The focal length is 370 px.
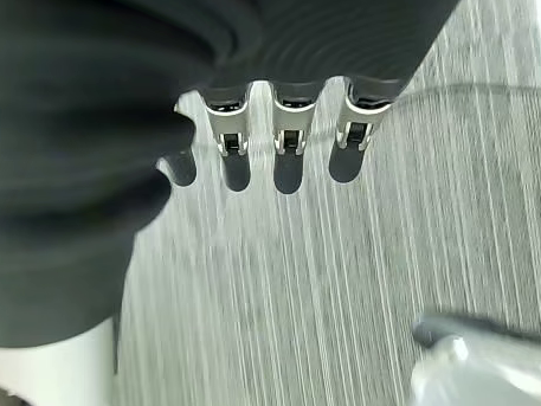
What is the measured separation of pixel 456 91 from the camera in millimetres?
573

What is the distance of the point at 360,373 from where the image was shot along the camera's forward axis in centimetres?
62.7

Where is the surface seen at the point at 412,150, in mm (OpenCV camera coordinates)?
(216, -78, 596)

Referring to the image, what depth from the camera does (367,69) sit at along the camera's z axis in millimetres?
96

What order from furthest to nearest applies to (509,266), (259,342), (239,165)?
1. (259,342)
2. (509,266)
3. (239,165)

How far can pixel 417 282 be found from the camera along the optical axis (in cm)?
59.3

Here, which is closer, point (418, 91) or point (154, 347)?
point (418, 91)

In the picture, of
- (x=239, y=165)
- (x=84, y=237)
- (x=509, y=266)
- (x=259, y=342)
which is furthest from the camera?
(x=259, y=342)

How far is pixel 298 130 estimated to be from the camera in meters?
0.159

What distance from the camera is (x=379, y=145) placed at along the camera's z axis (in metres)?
0.614

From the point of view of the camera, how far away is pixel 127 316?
819mm

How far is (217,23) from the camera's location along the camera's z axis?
6.5cm

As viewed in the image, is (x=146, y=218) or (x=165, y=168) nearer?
(x=146, y=218)

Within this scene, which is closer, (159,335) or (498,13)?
(498,13)

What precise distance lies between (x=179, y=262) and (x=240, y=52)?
2.386 ft

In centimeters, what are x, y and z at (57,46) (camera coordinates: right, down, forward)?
(-2.7, -2.0, 4.7)

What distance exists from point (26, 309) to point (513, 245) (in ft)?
2.039

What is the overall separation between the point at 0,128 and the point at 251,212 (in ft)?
2.151

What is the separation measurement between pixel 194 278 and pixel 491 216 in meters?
0.527

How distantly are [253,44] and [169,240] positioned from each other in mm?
736

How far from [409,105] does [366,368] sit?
42.8 cm

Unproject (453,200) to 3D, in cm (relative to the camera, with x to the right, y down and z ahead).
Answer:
(27.0, -0.2, 57.5)

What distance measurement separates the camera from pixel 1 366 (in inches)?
2.33
